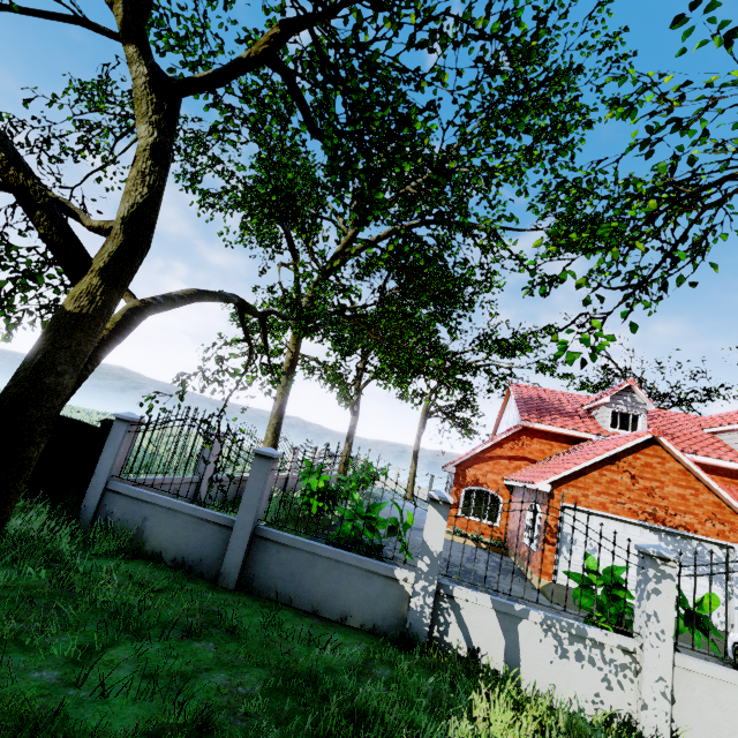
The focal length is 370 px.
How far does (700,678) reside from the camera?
16.9 ft

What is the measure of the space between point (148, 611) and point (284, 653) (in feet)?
6.51

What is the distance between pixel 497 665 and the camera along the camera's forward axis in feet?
18.3

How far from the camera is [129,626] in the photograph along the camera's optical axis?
4.43m

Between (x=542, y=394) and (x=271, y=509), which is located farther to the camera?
(x=542, y=394)

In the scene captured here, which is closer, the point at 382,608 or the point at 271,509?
the point at 382,608

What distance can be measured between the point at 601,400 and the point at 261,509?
60.7 ft

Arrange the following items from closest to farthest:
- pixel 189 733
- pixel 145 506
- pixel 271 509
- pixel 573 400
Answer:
pixel 189 733, pixel 145 506, pixel 271 509, pixel 573 400

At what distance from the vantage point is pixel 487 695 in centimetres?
492

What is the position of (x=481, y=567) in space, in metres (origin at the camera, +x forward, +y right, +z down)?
(13.28, 4.05, 7.16)

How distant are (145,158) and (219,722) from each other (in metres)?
4.67

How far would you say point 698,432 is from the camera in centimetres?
1959

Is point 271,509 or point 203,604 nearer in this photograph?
point 203,604

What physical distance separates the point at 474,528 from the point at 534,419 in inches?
247

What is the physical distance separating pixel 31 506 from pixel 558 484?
574 inches

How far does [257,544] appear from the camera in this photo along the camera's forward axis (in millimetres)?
6625

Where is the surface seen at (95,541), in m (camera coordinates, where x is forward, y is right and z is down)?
(6.89, -5.11, 3.22)

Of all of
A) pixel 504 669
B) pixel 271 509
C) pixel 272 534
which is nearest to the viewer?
pixel 504 669

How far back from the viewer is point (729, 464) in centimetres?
1670

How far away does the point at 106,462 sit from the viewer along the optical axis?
295 inches

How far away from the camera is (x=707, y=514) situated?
39.0 ft

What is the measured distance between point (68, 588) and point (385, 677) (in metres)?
4.38

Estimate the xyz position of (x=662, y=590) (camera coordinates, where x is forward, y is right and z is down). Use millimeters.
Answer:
(5367, 4269, 3229)
